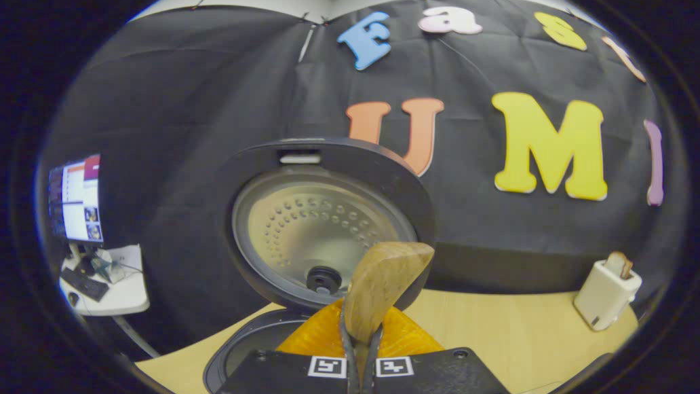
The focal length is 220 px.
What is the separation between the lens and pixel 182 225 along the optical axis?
23.84 inches

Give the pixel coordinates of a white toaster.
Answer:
[606,288]

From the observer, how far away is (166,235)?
0.585 metres

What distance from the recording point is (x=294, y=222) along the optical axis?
0.180 metres

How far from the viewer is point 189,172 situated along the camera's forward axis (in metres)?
0.605

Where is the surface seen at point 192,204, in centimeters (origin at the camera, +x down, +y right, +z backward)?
(1.1, -52.8, -61.2)

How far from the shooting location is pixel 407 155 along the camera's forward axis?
0.689 meters

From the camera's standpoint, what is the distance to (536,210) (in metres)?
0.450

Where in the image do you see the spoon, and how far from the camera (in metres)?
[385, 280], 0.097 metres

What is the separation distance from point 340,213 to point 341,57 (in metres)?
1.007

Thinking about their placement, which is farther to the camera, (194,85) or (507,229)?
(194,85)

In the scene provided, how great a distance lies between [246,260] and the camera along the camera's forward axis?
0.671ft

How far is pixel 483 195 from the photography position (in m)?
0.548

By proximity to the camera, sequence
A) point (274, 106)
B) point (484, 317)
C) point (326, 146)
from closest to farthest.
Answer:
point (326, 146)
point (484, 317)
point (274, 106)

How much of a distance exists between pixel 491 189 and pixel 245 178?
0.603 meters

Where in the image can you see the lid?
(317, 222)

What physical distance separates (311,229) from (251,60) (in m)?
0.911

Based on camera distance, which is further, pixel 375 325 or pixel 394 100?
pixel 394 100

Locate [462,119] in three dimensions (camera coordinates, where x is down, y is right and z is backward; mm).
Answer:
(-274, 335, -582)

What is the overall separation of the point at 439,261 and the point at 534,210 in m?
0.336
